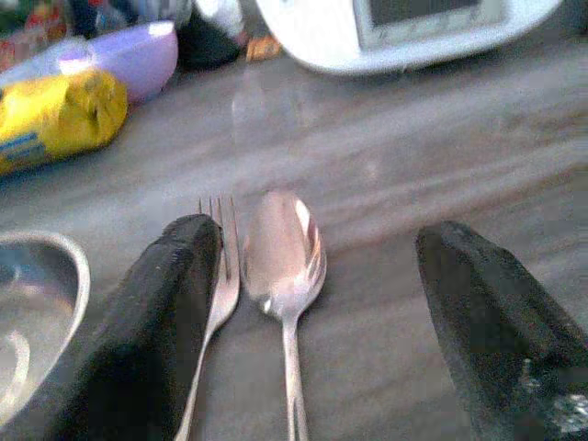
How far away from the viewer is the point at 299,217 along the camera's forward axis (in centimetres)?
18.6

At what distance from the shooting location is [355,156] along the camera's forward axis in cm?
24.4

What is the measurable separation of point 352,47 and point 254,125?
10.5 cm

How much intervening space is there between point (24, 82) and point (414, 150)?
0.323 meters

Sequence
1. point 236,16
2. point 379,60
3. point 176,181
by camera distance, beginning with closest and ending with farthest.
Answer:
point 176,181
point 379,60
point 236,16

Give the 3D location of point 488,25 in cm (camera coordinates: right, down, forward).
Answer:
(15.7, -15.3, 29.6)

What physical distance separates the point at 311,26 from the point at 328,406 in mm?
294

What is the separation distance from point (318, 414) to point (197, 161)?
0.206 m

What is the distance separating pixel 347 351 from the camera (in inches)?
5.51

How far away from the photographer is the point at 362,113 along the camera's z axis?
289mm

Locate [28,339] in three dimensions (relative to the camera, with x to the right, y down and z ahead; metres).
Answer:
(-0.116, 0.054, 0.161)

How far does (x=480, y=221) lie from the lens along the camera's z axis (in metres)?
0.178

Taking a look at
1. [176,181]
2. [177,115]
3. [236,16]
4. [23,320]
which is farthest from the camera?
[236,16]

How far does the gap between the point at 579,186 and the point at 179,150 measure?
10.47 inches

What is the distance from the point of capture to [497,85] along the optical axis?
0.923 feet

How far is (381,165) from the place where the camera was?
23.0cm

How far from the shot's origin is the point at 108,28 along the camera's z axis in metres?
0.470

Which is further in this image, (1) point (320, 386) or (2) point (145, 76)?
(2) point (145, 76)

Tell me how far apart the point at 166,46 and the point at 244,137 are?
0.707ft

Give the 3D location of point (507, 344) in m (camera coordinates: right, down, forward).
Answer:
(0.036, 0.022, 0.062)

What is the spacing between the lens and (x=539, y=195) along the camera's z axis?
18.4cm

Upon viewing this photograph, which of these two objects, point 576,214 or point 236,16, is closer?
point 576,214

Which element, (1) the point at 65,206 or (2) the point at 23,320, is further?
(1) the point at 65,206
